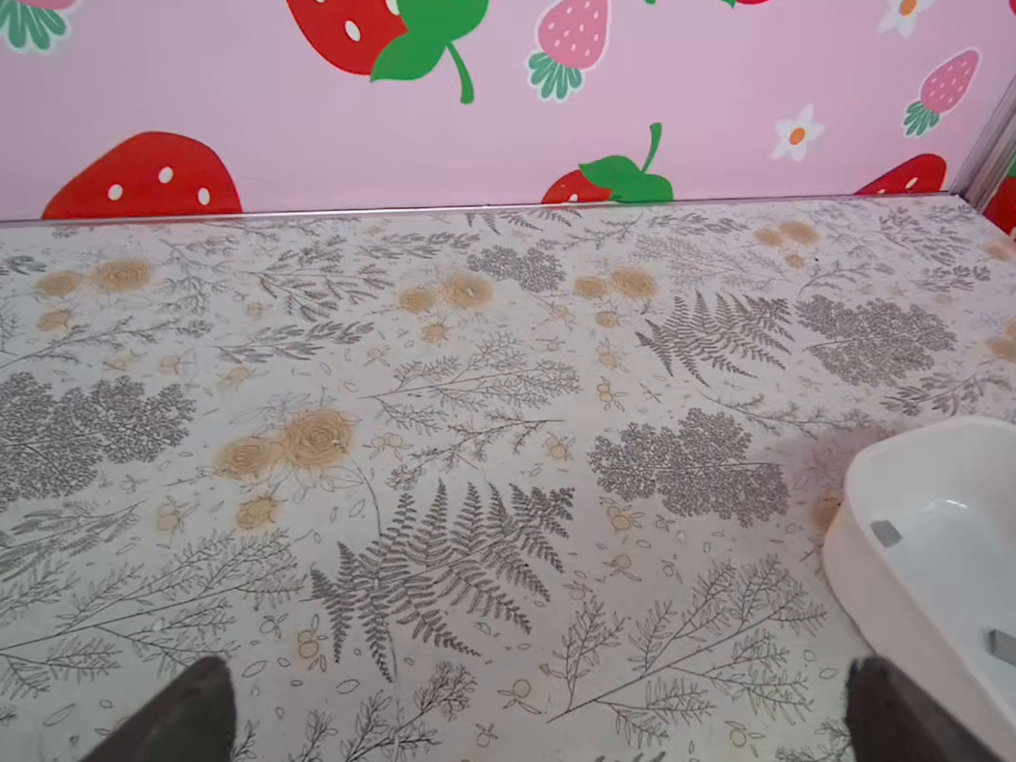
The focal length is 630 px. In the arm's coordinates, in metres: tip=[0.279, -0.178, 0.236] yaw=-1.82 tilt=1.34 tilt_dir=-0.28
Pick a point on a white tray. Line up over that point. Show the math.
White tray: at (894, 452)
Going straight down, the gripper lands: below the image
Gap right in the image ≈ 0.226 m
Gap up in the image ≈ 0.197 m
Image right, in the arm's axes = (cos(yaw), sin(yaw)) = (cos(-1.82), sin(-1.82)) = (-0.247, -0.969)
Image up, in the arm's axes = (-sin(yaw), cos(yaw)) = (0.969, -0.247)
Move = gap right * image right + gap up * image up = 0.226 * (-0.247, -0.969) + 0.197 * (0.969, -0.247) = (0.135, -0.268) m
Target = tip + move = (0.279, -0.178) + (0.135, -0.268) = (0.414, -0.446) m
Length of the move = sqrt(0.135^2 + (-0.268)^2) = 0.300 m
Lined up already (within 0.02 m)? 0.300 >= 0.02, so no
